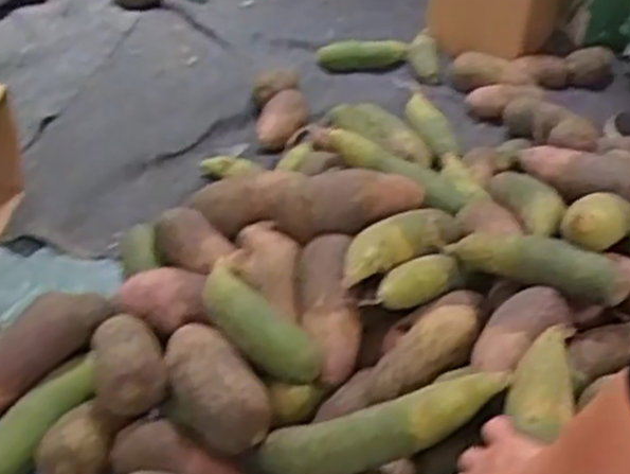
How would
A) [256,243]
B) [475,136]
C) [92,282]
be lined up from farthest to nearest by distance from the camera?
[475,136] → [92,282] → [256,243]

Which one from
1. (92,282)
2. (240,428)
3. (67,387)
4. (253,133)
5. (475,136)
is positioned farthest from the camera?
(475,136)

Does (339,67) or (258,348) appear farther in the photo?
(339,67)

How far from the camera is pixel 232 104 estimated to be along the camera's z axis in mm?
1542

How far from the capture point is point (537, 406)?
67.4 centimetres

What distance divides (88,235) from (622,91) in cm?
117.9

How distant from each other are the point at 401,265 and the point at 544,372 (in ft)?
0.786

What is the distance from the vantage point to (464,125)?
157.1 centimetres

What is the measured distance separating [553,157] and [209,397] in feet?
2.099

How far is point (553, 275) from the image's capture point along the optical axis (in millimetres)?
837

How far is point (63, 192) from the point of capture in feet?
4.658

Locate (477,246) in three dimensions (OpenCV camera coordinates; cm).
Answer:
(17.5, 1.0, 88.1)

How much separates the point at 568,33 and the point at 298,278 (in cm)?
135.7

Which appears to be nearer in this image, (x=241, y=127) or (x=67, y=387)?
(x=67, y=387)

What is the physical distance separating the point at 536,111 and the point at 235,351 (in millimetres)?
830

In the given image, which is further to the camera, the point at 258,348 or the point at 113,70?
the point at 113,70

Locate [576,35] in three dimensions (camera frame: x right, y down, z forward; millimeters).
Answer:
(631, -485, 1972)

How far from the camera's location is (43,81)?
151.8cm

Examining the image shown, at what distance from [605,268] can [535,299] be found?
7.8 cm

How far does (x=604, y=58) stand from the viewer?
68.51 inches

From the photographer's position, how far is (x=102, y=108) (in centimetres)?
150.3

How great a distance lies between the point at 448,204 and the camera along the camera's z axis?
3.507 feet

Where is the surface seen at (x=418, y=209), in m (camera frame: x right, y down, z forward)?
(0.123, -0.032, 0.972)
